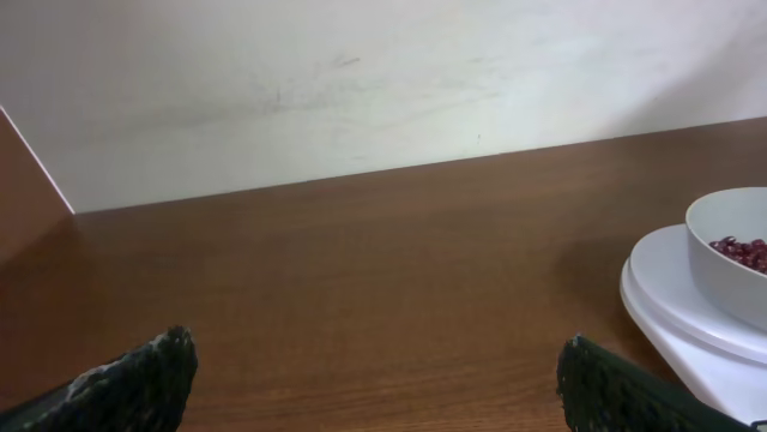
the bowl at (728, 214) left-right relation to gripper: right
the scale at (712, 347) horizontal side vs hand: right
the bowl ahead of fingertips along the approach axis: 7.4 inches
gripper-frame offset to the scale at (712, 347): right by 8.1 inches, down by 4.2 inches and forward by 4.3 inches
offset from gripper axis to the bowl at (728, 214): right by 10.1 inches and down by 2.0 inches
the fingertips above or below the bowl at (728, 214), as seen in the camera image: below
